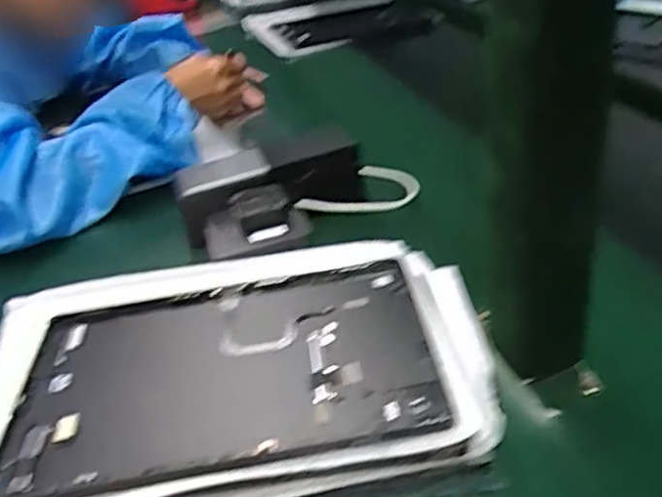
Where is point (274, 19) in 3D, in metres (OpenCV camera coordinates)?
(-0.099, -0.405, 1.183)

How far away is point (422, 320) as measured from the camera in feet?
1.349

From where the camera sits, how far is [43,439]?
37.9 cm

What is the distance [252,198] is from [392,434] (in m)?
0.257

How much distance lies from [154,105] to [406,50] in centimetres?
58.2

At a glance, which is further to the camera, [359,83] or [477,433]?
[359,83]

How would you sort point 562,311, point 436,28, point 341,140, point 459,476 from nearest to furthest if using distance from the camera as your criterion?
1. point 459,476
2. point 562,311
3. point 341,140
4. point 436,28

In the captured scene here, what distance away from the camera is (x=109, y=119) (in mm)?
646

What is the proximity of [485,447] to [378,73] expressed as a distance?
88.6cm

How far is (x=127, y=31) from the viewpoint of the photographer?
2.846 feet

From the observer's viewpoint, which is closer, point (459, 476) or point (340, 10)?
point (459, 476)

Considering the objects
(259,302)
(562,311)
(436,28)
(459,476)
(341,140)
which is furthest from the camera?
(436,28)

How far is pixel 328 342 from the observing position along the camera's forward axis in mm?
415

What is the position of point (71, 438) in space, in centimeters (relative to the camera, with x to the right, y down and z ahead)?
(-14.1, 10.4, 37.6)

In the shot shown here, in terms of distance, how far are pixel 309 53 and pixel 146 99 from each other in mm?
466

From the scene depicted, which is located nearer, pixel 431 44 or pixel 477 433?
pixel 477 433

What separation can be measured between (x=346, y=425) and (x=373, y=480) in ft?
0.106

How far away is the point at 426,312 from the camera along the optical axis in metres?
0.421

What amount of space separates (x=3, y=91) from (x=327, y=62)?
1.626 ft

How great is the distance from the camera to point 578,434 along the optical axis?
1.192ft

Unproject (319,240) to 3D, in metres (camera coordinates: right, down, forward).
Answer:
(-0.008, -0.006, 0.510)

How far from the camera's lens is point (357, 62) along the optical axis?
1.103 m

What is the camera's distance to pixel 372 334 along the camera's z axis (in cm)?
41.0
